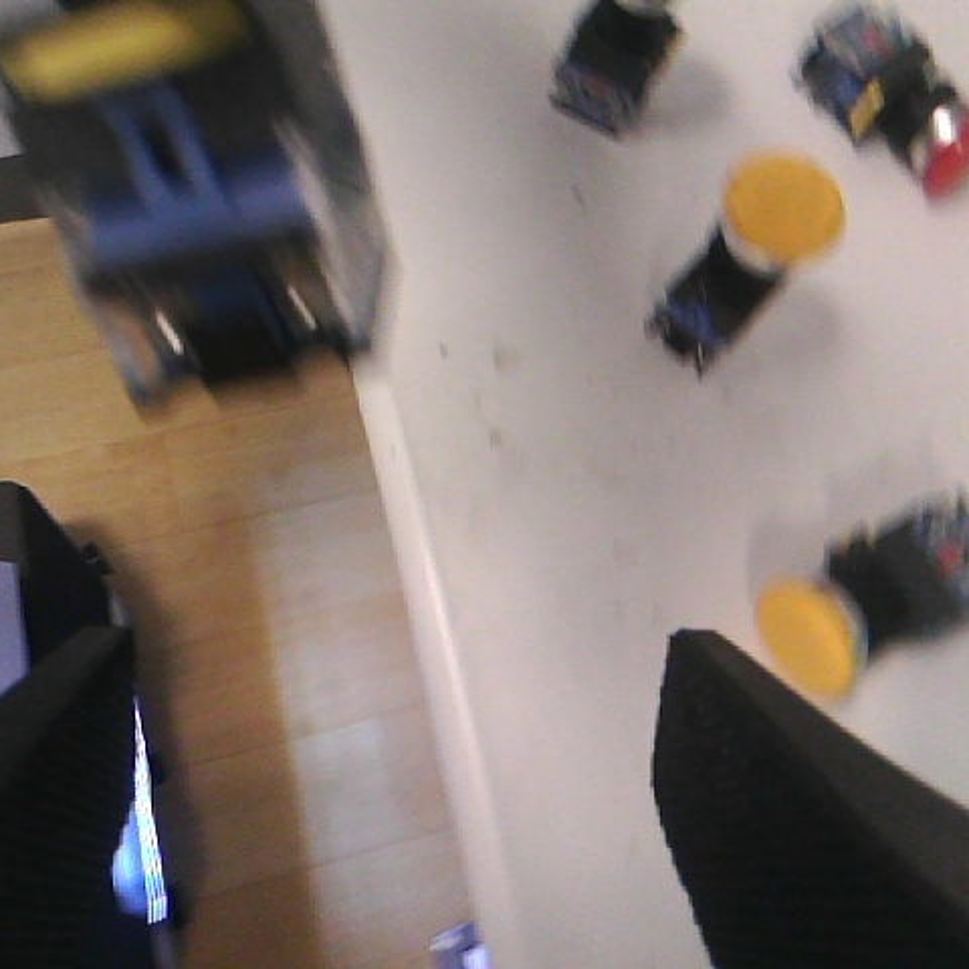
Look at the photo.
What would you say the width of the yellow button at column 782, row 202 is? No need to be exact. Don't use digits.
Thirty-nine millimetres.
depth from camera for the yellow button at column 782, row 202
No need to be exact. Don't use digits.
Three hundred twenty-six millimetres.
